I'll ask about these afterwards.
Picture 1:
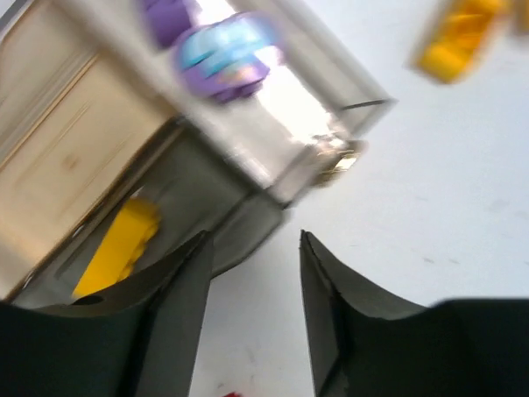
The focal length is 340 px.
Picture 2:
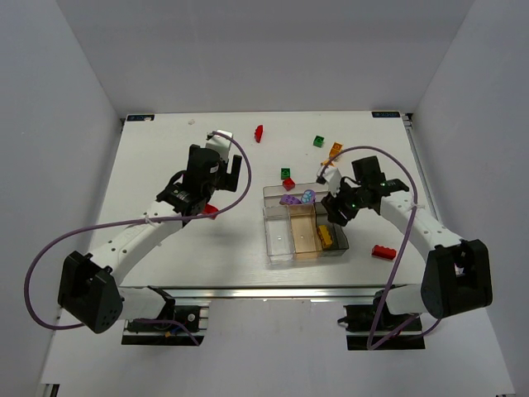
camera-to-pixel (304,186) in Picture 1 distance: 19.2 cm
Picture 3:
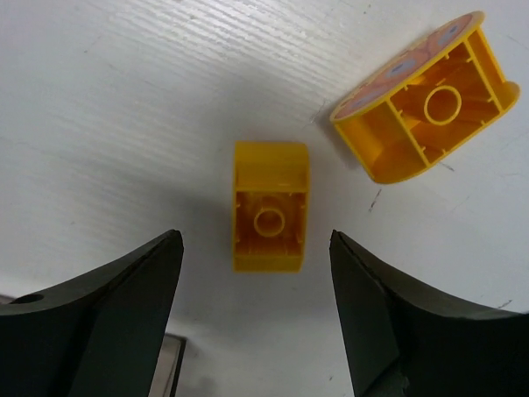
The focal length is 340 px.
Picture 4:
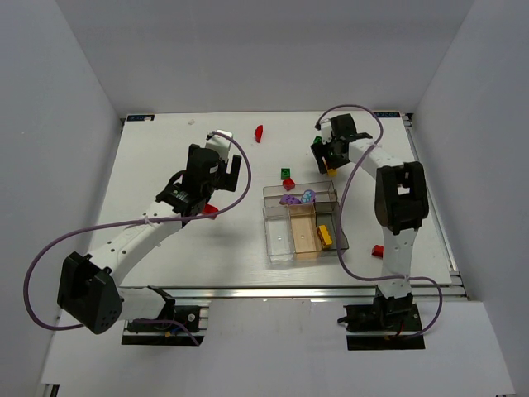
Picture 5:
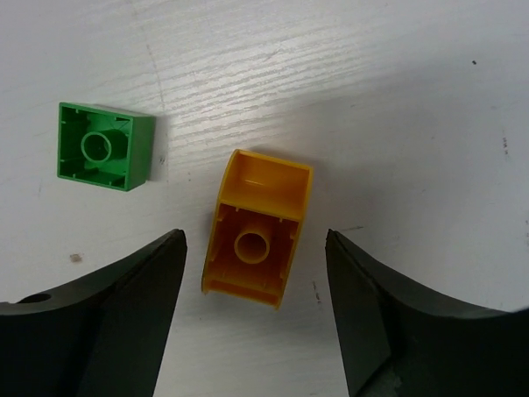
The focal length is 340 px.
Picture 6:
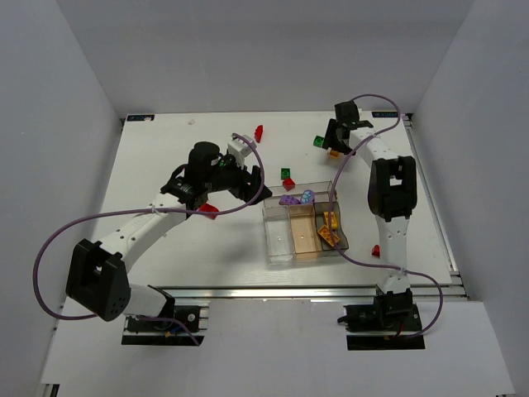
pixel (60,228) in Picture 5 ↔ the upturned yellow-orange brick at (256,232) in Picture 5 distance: 11.6 cm
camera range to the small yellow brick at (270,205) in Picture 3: 14.6 cm
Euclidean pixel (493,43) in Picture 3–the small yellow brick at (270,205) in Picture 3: 12.3 cm
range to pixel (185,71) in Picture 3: 14.6 cm
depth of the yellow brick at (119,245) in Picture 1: 20.3 cm
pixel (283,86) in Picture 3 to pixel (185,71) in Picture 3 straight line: 4.2 cm
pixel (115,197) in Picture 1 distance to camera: 23.8 cm
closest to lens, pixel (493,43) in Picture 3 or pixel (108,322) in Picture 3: Pixel (108,322) in Picture 3
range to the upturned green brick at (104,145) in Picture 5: 15.4 cm
